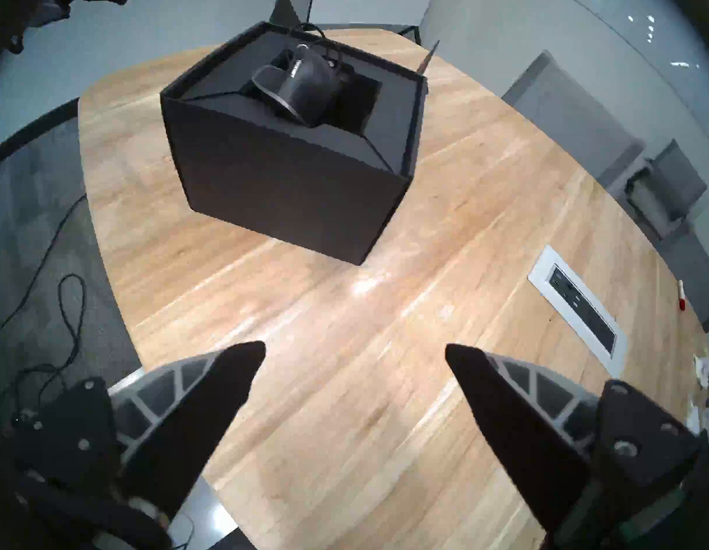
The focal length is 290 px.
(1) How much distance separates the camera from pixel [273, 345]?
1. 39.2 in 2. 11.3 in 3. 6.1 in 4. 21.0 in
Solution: 2
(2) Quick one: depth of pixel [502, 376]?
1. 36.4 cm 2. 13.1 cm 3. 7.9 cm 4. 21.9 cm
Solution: 3
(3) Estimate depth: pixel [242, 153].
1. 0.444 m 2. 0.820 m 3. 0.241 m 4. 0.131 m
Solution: 3
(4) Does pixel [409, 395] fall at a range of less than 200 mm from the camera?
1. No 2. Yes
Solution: 1
